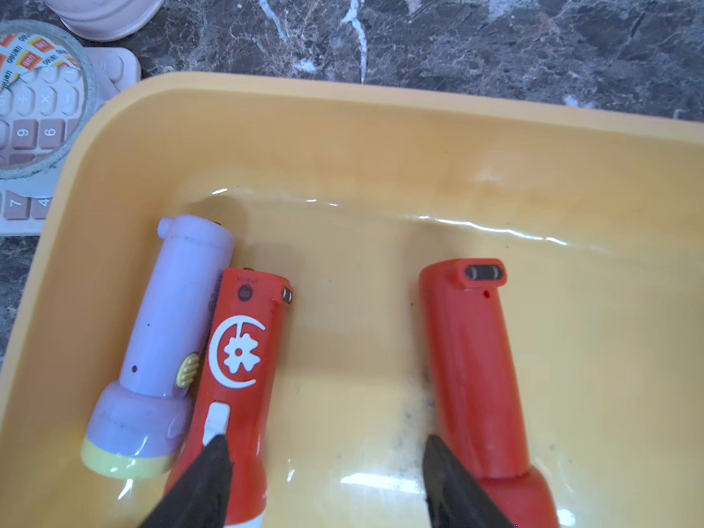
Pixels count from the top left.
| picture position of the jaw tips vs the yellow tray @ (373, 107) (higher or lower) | lower |
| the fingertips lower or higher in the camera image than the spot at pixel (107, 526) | higher |
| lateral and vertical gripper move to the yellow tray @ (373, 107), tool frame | right 0.7 in, up 3.3 in |
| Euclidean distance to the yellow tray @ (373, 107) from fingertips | 4.5 in |
